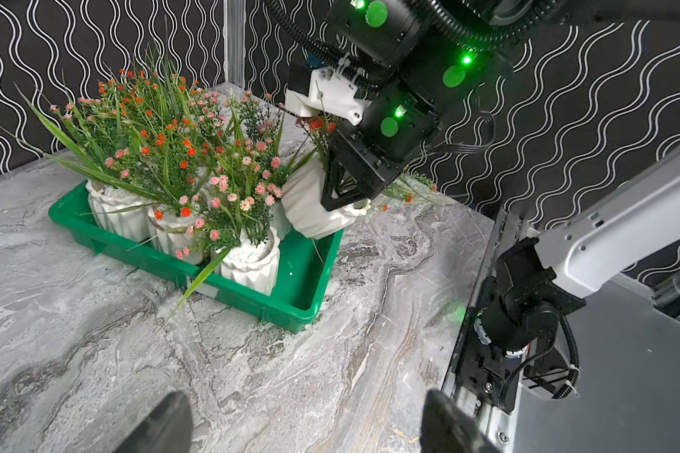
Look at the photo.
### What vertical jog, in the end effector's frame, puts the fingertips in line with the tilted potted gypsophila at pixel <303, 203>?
down: 6 centimeters

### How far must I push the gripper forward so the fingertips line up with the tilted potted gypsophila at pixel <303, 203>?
about 29 centimeters

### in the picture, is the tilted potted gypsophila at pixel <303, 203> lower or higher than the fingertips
higher

